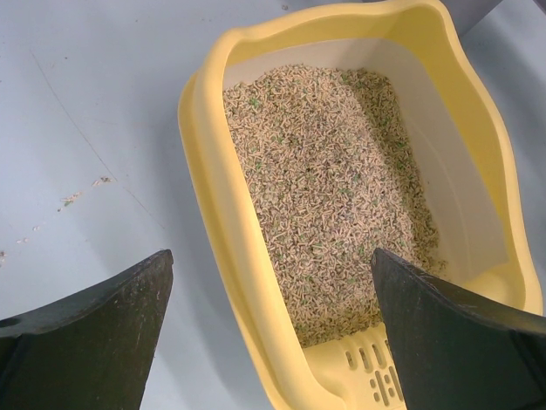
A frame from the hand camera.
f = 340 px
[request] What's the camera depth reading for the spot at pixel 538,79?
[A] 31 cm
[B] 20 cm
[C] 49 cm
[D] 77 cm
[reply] C
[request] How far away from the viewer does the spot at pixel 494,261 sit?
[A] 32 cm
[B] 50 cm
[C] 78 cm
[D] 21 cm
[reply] A
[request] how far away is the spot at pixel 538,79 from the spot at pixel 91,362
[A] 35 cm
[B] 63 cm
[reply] B
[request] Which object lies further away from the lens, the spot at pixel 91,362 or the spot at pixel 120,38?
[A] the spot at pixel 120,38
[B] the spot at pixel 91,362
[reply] A
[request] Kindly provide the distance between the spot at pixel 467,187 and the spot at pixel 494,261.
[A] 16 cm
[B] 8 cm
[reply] B
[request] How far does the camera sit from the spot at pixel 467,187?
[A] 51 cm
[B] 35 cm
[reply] B
